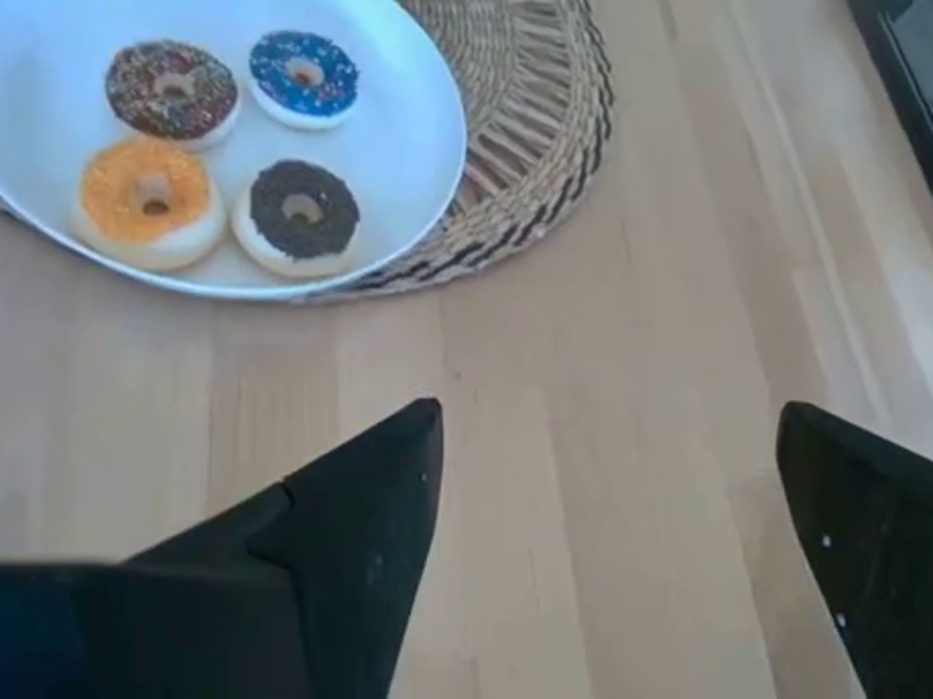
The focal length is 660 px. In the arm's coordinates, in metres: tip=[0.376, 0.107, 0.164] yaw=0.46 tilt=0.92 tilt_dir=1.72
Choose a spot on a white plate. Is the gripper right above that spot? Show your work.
White plate: at (29, 90)
Spot straight below the gripper: (404, 584)
Offset right in the picture ≈ -0.172 m
Offset up in the picture ≈ 0.168 m
Picture right, in the arm's axes = (cos(yaw), sin(yaw)) = (cos(0.46), sin(0.46)) = (0.896, 0.444)
Picture up, in the arm's axes = (-sin(yaw), cos(yaw)) = (-0.444, 0.896)
Move = offset right × picture right + offset up × picture up = -0.172 × (0.896, 0.444) + 0.168 × (-0.444, 0.896) = (-0.229, 0.074) m
New position = tip + move = (0.376, 0.107) + (-0.229, 0.074) = (0.147, 0.181) m
Length of the move = √((-0.229)² + 0.074²) = 0.241 m
Lined up (within 0.02 m)? 0.241 ≥ 0.02, so no
